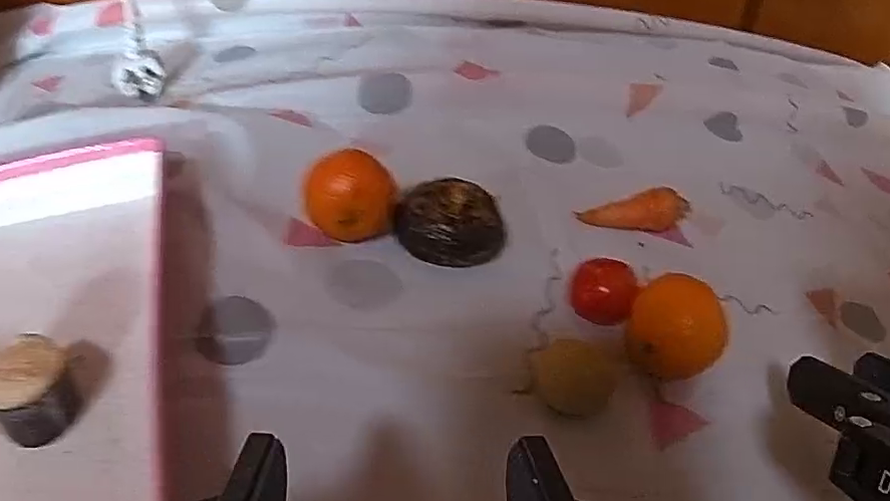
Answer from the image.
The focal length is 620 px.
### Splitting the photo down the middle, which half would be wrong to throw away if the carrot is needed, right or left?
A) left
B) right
B

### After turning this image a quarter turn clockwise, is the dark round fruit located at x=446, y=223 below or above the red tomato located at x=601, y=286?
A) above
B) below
A

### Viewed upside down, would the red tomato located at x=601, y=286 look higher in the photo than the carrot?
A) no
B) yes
B

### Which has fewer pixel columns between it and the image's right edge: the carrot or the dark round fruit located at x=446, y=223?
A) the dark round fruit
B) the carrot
B

